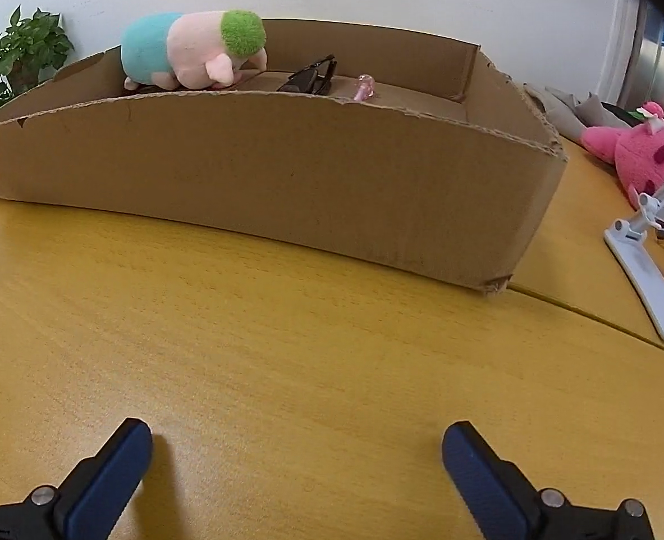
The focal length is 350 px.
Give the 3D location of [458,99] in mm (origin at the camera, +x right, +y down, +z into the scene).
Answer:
(163, -220, 381)

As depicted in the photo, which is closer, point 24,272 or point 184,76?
point 24,272

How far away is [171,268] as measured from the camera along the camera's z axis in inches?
6.12

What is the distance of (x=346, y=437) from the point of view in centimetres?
10.7

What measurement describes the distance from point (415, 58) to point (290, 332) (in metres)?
0.39

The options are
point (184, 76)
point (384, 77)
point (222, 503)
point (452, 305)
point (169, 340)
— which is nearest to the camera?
point (222, 503)

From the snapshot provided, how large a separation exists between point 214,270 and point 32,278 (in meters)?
0.12

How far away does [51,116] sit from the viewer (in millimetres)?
126

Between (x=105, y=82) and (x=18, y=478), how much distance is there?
0.43 m

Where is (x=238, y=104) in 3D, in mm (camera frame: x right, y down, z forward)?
(-32, -63, 115)

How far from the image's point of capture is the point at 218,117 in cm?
12.1

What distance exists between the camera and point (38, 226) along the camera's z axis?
18.1 centimetres

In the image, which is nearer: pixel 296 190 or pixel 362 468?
pixel 362 468

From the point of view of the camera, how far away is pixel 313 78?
12.59 inches

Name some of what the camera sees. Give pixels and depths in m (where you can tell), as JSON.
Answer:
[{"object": "shallow cardboard box", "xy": [271, 179], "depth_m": 0.142}, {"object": "pink plush toy", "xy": [653, 168]}, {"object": "white phone stand", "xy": [654, 291]}]

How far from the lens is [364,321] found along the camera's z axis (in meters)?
0.14

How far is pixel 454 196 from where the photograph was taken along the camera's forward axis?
0.12m
